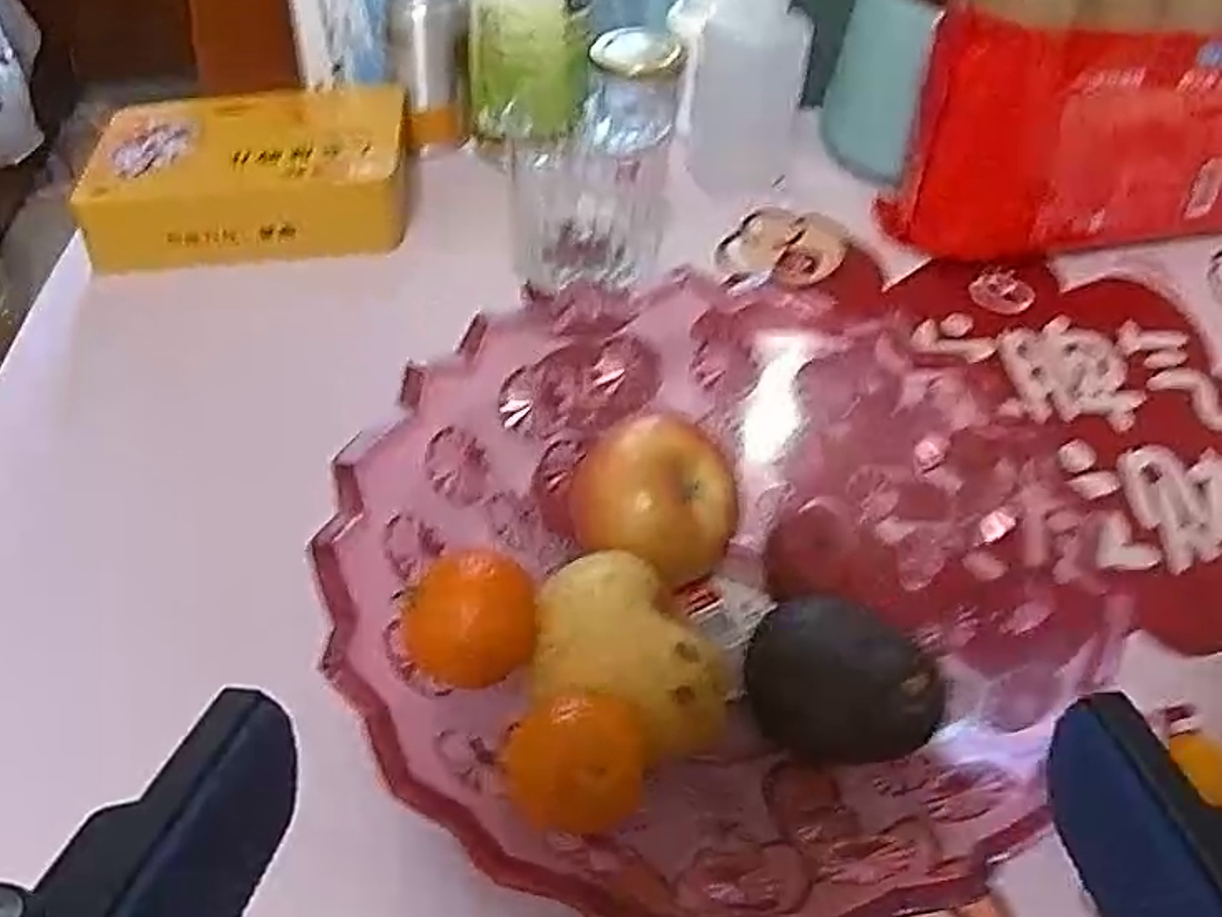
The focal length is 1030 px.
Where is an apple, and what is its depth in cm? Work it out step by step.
Location: (654, 485)
Edge pixels: (581, 459), (733, 532)
Span in the image = sqrt((733 - 581)^2 + (532 - 459)^2) = 169 px
Real span ≈ 6.1 cm
Depth = focal length * real span / span in the image = 1030 * 6.1 / 169 = 37.2 cm
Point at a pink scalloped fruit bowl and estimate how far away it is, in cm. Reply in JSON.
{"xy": [402, 465], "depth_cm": 35.8}
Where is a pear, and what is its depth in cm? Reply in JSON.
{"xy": [635, 648], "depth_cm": 30.4}
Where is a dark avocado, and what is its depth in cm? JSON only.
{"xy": [845, 681], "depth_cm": 30.0}
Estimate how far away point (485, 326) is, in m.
0.392
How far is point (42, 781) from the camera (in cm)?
31.0
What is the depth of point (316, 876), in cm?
30.5
